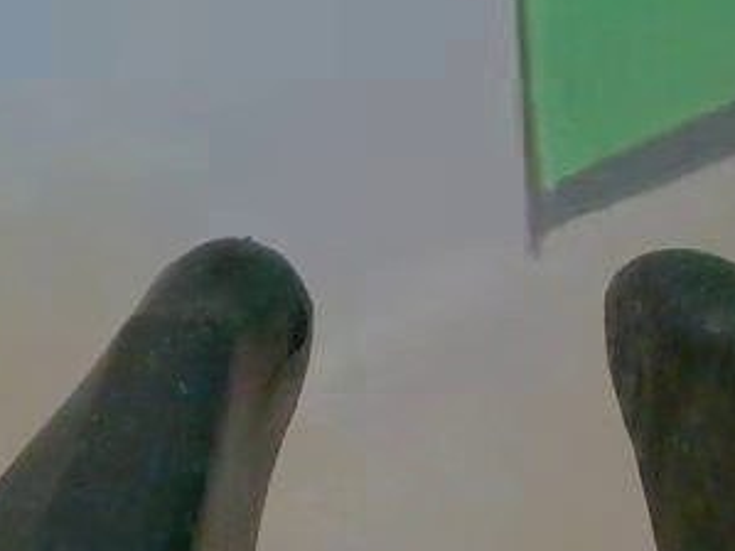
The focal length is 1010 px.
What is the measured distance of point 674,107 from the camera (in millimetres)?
369

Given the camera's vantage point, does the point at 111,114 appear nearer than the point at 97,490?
No

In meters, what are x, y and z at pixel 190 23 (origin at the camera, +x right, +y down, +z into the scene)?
(-0.047, -0.067, 0.263)

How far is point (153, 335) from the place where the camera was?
77 millimetres

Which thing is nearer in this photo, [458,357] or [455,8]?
[455,8]

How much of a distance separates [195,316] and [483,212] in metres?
0.287

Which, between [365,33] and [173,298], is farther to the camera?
[365,33]

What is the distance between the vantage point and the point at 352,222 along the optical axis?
1.102ft

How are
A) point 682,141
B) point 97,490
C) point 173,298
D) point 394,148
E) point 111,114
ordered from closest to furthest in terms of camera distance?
point 97,490, point 173,298, point 111,114, point 394,148, point 682,141

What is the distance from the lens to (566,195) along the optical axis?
375 millimetres

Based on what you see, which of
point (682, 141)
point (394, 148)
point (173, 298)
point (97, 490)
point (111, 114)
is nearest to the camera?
point (97, 490)

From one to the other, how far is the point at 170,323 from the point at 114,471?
0.056ft

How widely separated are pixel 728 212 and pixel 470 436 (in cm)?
15.1

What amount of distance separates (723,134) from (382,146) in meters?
0.157

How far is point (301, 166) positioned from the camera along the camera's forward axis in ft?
1.020

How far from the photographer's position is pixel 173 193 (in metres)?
0.296

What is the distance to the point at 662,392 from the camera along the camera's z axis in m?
0.090

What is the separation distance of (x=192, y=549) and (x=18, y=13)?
21.1 cm

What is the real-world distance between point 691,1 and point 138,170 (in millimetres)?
193

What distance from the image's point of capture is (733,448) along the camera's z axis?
0.239 feet

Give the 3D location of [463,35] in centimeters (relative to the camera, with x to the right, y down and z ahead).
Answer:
(3.0, -7.4, 30.4)

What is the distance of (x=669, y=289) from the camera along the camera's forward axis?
91mm

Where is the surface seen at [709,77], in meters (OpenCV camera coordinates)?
(0.126, -0.073, 0.365)
